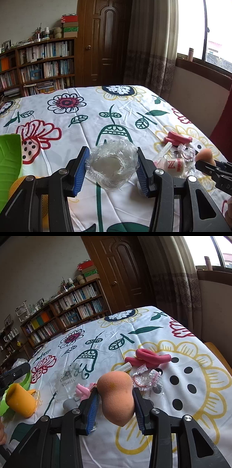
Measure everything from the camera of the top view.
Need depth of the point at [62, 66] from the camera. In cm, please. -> Around 133.8 cm
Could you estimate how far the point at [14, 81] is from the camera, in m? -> Around 1.072 m
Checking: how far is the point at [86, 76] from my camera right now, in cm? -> Around 169.0 cm
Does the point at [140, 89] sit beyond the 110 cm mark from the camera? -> No
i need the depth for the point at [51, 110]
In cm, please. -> Around 35.5 cm
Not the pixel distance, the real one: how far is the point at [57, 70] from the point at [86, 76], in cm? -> Around 48.4 cm
